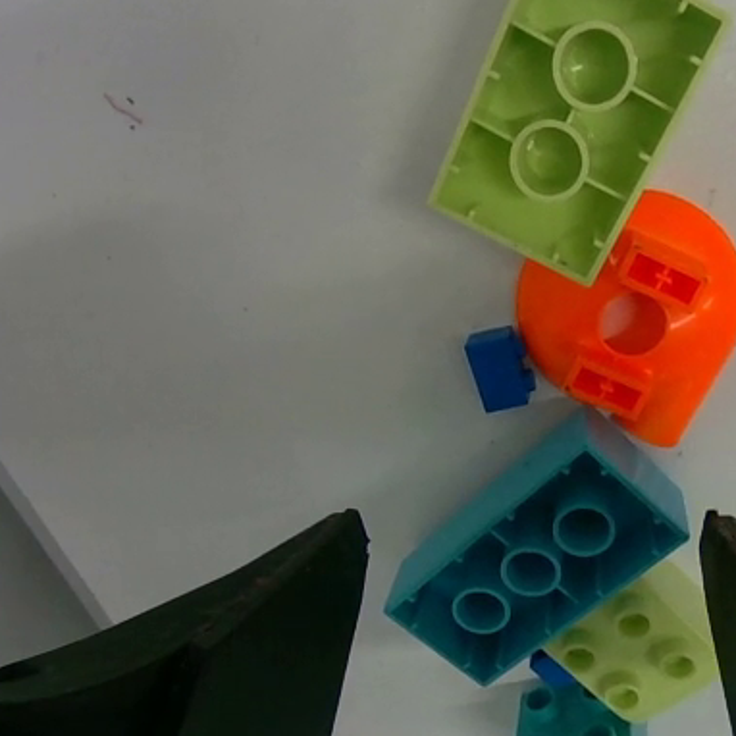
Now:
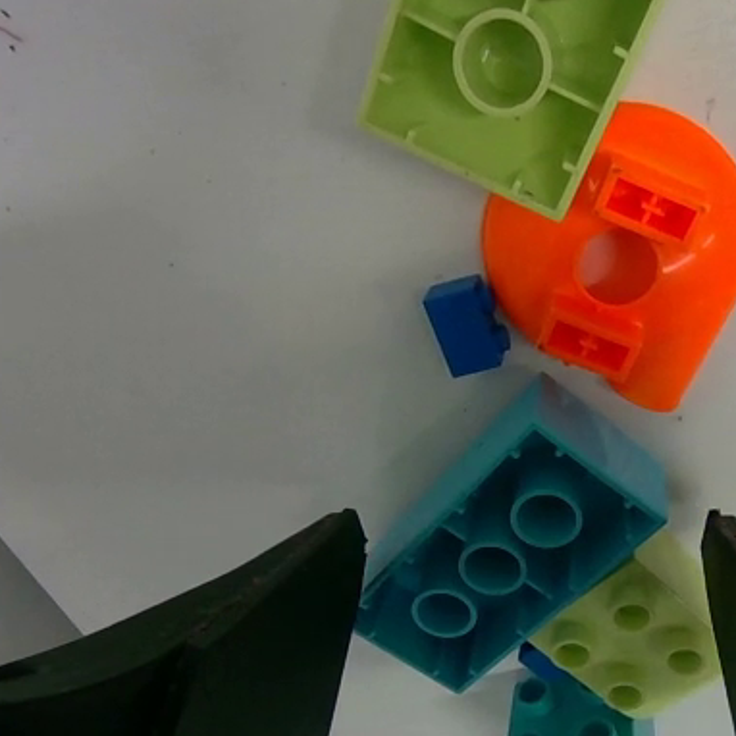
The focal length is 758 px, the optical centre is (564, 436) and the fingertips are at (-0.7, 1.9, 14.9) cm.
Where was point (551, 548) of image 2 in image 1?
[584, 556]
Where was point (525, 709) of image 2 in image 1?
[532, 715]
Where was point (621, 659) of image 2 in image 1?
[623, 664]
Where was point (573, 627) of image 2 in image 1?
[581, 634]
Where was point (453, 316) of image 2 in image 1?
[490, 360]
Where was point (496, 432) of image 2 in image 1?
[542, 453]
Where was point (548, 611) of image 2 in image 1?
[574, 614]
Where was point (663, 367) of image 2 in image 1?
[668, 408]
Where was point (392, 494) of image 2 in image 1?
[423, 509]
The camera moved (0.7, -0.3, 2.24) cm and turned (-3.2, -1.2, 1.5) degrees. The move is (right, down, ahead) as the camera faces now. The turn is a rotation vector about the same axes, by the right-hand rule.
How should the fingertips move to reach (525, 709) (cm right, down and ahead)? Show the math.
Match in image 1: (532, 715)
Lens distortion: small
Without the rotation = (532, 715) rotated by (3.2, 1.2, -1.5) degrees = (555, 668)
Disparity in y = 668 - 709 = -41 px
Pixels from centre = 668 - 436 = 232 px
Depth = (focal length · move down - pixels from centre · move ahead) / disparity = (758 · (-0.3) - 232 · 2.24) / (-41) = (-227.4 - 519.68) / (-41) = -747.08 / (-41) = 18.2 cm
Right of the camera = (x - centre x) · depth / focal length = (525 - 564) · 18.2 / 758 = -0.9 cm
Down from the camera = (y - centre y) · depth / focal length = (709 - 436) · 18.2 / 758 = 6.6 cm
Offset = (right, down, depth) - fingertips = (-0.9, 6.6, 18.2) - (-0.7, 1.9, 14.9) = (-0.2, 4.7, 3.3) cm
Between the fingers? no
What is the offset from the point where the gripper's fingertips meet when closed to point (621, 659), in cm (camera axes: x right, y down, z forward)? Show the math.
Match in image 1: (623, 664)
Lens distortion: small
Without the rotation = (623, 664) rotated by (3.2, 1.2, -1.5) degrees = (643, 617)
Disparity in y = 617 - 659 = -42 px
Pixels from centre = 617 - 436 = 181 px
Depth = (focal length · move down - pixels from centre · move ahead) / disparity = (758 · (-0.3) - 181 · 2.24) / (-42) = (-227.4 - 405.44) / (-42) = -632.84 / (-42) = 15.1 cm
Right of the camera = (x - centre x) · depth / focal length = (621 - 564) · 15.1 / 758 = 1.1 cm
Down from the camera = (y - centre y) · depth / focal length = (659 - 436) · 15.1 / 758 = 4.4 cm
Offset = (right, down, depth) - fingertips = (1.1, 4.4, 15.1) - (-0.7, 1.9, 14.9) = (1.8, 2.5, 0.2) cm
Between the fingers? maybe
